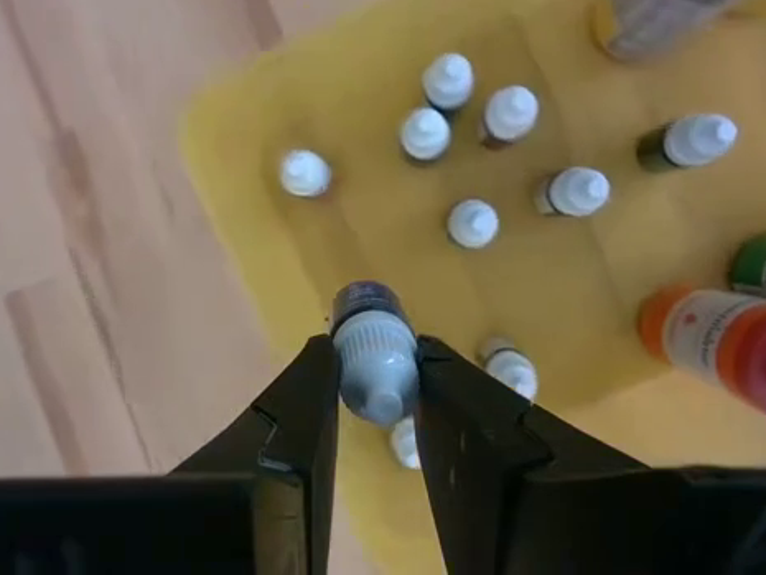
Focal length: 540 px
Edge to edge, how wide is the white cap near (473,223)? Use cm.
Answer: Somewhere near 1.9 centimetres.
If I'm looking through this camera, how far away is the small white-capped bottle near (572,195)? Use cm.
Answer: Roughly 19.0 centimetres from the viewpoint.
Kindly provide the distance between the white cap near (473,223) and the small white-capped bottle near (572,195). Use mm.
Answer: Best guess: 36 millimetres.
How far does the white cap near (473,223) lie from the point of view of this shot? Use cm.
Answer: 19.4 centimetres.
